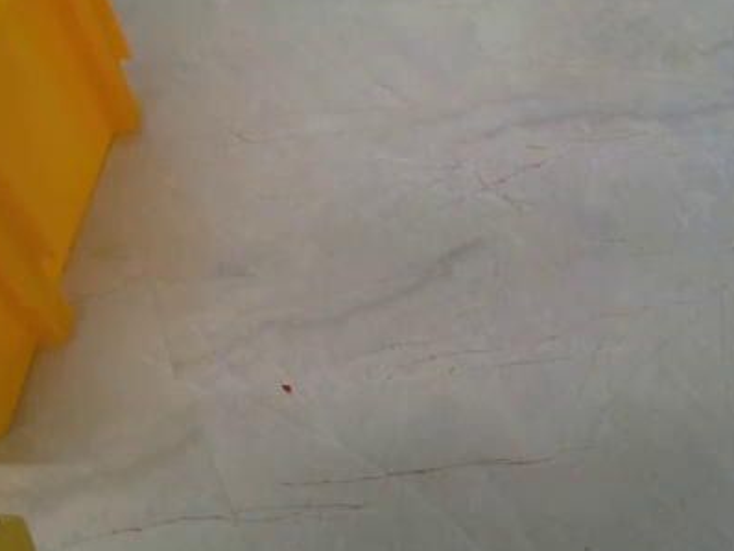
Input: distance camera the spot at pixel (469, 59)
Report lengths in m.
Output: Looks like 0.27m.
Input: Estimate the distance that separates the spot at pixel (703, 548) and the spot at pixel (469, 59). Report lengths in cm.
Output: I get 19cm.
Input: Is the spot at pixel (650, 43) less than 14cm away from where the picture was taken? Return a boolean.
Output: false
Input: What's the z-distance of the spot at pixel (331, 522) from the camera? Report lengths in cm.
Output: It's 17cm away.
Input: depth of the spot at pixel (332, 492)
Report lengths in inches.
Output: Around 7in.
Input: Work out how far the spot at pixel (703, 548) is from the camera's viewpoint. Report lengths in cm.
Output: That's 15cm.
